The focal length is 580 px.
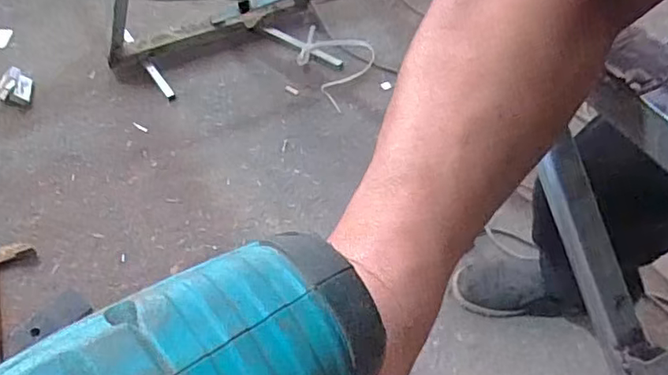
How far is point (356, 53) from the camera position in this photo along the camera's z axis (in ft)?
4.931

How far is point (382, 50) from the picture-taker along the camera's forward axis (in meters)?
1.510

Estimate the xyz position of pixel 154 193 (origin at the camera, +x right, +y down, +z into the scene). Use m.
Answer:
(-0.387, 0.013, 1.210)

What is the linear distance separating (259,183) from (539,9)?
39.62 inches

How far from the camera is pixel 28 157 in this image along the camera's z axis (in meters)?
1.269

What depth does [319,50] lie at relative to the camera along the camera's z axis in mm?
1483

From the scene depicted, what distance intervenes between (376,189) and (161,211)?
101.9cm

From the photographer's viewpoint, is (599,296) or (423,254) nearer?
(423,254)

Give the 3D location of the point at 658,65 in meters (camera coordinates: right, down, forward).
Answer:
(0.190, -0.072, 0.357)

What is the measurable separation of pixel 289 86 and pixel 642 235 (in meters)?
0.923

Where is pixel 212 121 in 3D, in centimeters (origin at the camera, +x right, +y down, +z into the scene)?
(-29.1, -15.7, 135.2)

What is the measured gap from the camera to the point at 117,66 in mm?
1413

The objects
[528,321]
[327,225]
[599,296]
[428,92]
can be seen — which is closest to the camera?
[428,92]

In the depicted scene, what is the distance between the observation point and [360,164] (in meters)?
1.288

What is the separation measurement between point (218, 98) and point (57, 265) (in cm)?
55.0

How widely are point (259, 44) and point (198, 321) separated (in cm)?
146.9

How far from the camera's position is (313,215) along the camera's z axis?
1185mm

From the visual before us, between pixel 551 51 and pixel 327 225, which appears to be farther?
pixel 327 225

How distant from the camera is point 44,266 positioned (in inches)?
42.58

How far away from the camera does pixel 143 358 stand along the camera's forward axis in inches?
3.92

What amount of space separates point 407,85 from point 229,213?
950 millimetres

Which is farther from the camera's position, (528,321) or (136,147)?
(136,147)

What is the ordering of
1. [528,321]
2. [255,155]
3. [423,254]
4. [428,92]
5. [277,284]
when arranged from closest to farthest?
[277,284] < [423,254] < [428,92] < [528,321] < [255,155]
